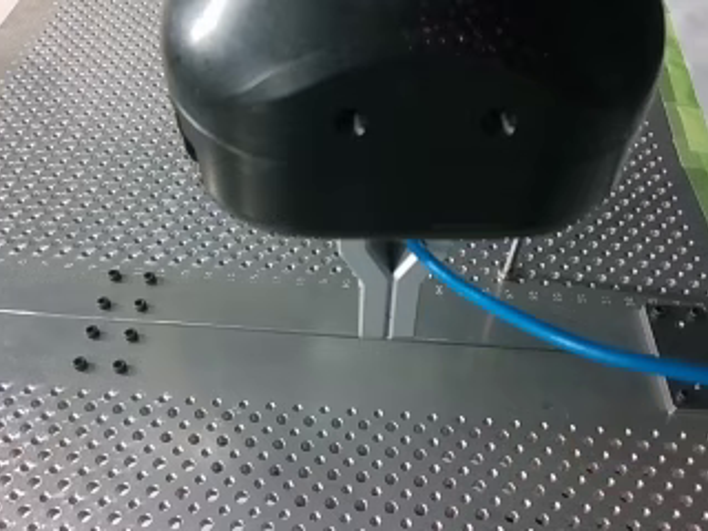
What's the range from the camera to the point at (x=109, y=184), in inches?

About 25.6 inches

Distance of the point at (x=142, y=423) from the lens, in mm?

About 478 millimetres

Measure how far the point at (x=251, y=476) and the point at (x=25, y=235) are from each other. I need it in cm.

About 31.7 centimetres

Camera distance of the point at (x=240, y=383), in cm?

About 50.4 centimetres

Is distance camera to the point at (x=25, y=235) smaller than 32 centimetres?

Nope

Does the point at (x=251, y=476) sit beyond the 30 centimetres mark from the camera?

Yep

